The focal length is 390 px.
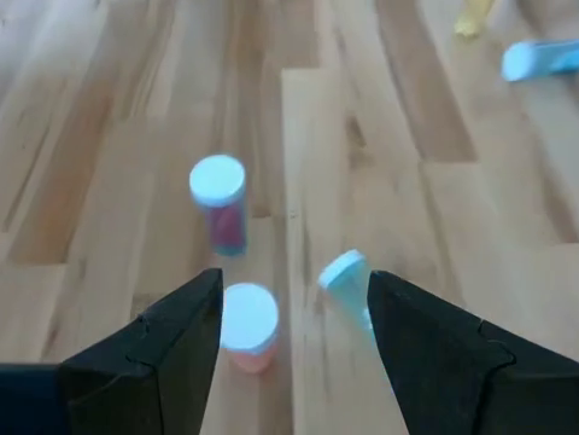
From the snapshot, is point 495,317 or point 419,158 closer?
point 495,317

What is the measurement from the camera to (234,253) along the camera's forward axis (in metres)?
0.23

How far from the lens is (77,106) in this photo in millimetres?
293

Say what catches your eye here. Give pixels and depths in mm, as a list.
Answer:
- red bottle (220, 202): 182 mm
- pink bottle (249, 325): 147 mm
- teal bottle (348, 280): 206 mm

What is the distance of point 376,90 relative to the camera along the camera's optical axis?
308 mm

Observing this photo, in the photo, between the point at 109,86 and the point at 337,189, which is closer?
the point at 337,189

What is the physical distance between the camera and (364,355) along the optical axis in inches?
7.91

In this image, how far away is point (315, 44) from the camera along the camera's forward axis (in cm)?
33.9

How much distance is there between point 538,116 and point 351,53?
5.90 inches

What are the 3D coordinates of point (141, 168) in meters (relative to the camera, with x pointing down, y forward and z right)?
(-0.033, 0.263, -0.101)

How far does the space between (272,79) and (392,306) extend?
26.0 cm

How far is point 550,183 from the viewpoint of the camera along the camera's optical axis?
0.26 m

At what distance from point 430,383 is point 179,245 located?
181 millimetres

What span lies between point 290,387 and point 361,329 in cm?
4.8

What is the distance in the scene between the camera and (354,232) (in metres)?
0.24

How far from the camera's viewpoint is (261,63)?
1.063 feet

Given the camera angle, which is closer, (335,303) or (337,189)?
(335,303)

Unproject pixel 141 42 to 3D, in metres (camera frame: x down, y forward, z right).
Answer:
(-0.154, 0.337, -0.131)
